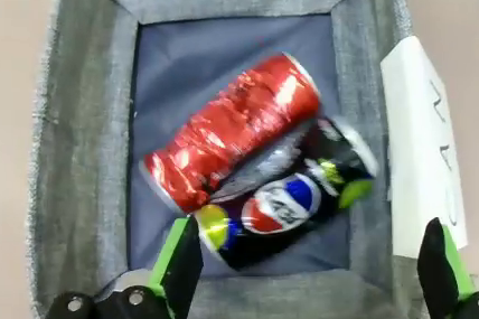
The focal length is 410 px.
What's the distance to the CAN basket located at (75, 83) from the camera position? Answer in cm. 26.7 centimetres
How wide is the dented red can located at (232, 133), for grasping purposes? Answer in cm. 4.5 centimetres
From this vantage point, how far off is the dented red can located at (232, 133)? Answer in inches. 10.0 inches
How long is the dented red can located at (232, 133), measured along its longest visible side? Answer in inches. 4.8 inches
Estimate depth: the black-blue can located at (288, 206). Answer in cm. 25.1 centimetres
